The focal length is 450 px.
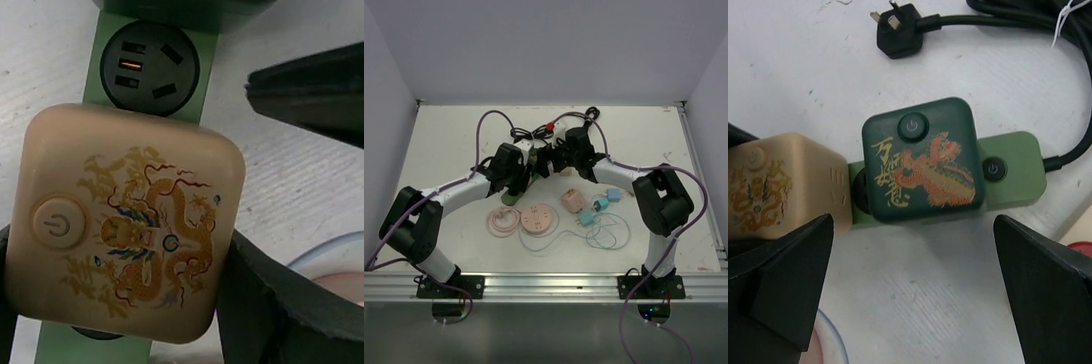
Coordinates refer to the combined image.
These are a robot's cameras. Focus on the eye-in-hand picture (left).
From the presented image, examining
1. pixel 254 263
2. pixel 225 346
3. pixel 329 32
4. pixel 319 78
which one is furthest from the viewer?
pixel 329 32

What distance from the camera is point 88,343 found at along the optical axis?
0.157m

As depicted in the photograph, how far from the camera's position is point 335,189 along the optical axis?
8.36 inches

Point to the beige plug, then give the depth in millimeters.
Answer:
[125, 220], 111 millimeters

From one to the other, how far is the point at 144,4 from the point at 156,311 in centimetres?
8.6

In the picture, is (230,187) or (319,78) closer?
(319,78)

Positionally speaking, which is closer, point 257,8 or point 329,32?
point 257,8

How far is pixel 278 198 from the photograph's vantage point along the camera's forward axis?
0.210m

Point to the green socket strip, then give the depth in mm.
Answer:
[96, 56], 153 mm

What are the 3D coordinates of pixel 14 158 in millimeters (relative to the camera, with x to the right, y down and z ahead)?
(-75, -10, 194)

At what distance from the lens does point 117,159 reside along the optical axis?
0.361ft

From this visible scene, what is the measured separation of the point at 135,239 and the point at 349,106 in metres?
0.058

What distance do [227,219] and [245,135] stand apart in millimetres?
95

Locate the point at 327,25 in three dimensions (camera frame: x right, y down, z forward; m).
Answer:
(0.065, -0.069, 0.199)

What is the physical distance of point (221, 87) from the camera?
198 mm

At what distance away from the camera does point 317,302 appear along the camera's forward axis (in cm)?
8.6

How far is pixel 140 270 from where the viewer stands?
0.113m

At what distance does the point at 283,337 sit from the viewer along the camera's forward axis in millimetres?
79
